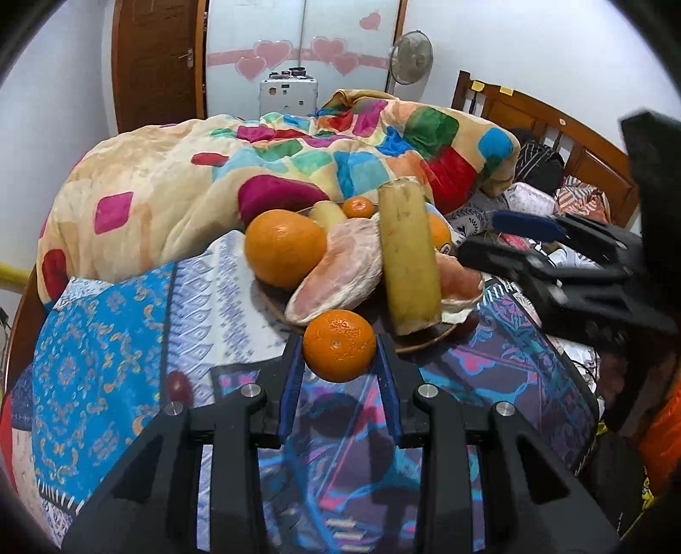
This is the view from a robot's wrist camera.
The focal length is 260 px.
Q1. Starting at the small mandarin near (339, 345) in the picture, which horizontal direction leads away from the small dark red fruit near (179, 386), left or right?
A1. right

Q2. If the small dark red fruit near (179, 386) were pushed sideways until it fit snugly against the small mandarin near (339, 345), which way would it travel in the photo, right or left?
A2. right

